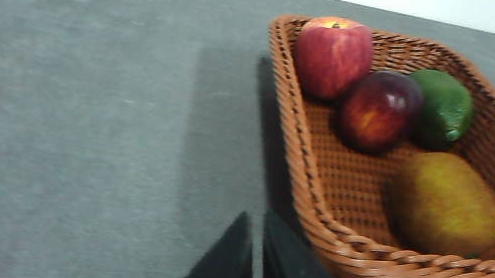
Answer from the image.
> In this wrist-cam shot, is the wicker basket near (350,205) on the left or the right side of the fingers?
Right.
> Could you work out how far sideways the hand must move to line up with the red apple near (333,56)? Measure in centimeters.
Right 6.1 cm.
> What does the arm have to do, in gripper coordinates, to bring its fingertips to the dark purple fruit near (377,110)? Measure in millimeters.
Right 86 mm, down 40 mm, forward 205 mm.
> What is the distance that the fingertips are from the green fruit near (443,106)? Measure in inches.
10.9 in.
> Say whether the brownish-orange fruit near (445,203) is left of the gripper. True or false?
False.
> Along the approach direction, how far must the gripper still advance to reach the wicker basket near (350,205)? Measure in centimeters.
15.6 cm.
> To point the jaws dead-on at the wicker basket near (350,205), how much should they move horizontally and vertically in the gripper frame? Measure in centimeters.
Right 6.1 cm, down 9.0 cm.
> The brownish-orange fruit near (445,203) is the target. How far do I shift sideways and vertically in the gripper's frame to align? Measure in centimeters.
Right 10.7 cm, down 6.9 cm.
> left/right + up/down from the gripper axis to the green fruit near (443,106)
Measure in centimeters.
Right 14.4 cm, down 4.6 cm.
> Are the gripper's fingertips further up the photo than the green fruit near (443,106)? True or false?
False.
